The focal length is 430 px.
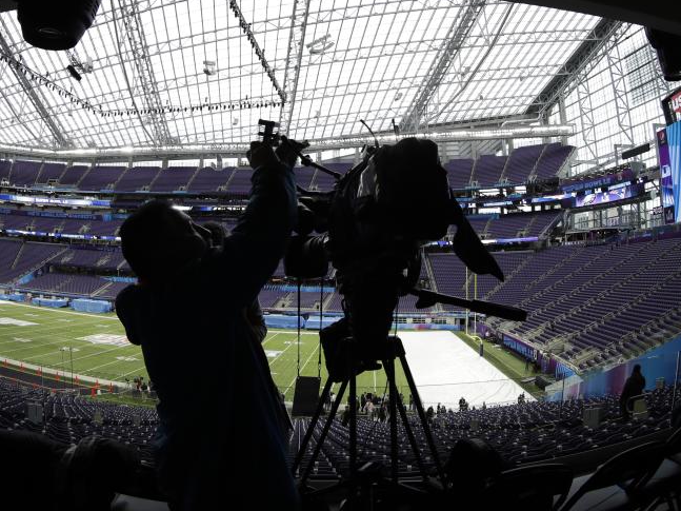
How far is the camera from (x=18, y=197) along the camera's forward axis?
42078 mm

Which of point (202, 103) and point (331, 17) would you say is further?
point (202, 103)

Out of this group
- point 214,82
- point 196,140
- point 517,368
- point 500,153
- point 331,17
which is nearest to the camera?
point 517,368

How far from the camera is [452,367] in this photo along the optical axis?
59.9 ft

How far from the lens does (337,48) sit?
25651 mm

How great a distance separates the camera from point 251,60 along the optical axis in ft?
89.3

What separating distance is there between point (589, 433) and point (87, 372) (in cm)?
1614

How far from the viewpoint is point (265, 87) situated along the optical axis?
29.6 meters

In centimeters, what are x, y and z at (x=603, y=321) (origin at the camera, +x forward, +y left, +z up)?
(1788, -1067, -272)

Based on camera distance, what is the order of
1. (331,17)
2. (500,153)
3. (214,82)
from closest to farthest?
(331,17) → (214,82) → (500,153)

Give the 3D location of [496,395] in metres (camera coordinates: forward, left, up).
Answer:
(12.89, -4.62, -4.19)

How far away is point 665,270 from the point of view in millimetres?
18915

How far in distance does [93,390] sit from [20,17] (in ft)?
46.8

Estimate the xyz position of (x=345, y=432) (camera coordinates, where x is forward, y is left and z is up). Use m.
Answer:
(7.87, -0.08, -3.30)

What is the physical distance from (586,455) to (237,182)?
4289cm

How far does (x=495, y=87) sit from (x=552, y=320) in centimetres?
1850

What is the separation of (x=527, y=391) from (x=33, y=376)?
16.8 meters

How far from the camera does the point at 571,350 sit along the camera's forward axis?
1684 centimetres

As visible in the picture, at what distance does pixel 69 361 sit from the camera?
53.5 feet

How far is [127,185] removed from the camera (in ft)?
141

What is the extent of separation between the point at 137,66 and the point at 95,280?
18909mm

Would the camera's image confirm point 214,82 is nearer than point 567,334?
No

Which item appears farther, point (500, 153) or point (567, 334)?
point (500, 153)
